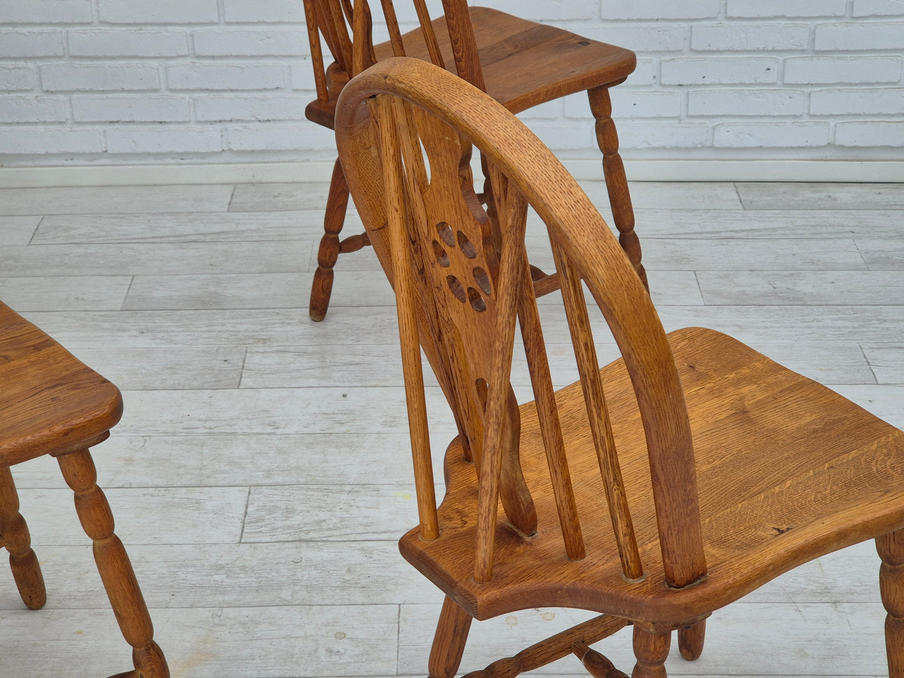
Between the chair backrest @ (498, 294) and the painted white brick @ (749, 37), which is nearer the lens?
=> chair backrest
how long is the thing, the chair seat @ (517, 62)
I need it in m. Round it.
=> 0.4
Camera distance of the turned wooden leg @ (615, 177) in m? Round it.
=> 2.1
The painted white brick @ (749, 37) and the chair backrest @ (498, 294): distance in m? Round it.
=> 1.5
